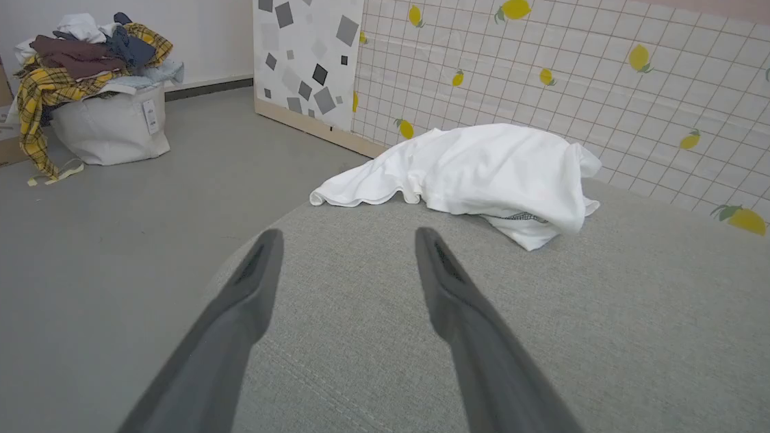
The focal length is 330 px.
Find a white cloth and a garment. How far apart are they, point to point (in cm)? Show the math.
White cloth: pixel (497, 171), depth ≈ 32.8 cm
Garment: pixel (86, 58), depth ≈ 90.5 cm
Offset in the image plane ≈ 95.1 cm
Depth offset = 90.5 − 32.8 = 57.7 cm
Total distance = √(offset in the image plane² + depth offset²) = √(95.1² + 57.7²) = 111.2 cm
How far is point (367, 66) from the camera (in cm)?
113.5
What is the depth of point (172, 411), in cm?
5.5
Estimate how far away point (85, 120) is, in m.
1.007
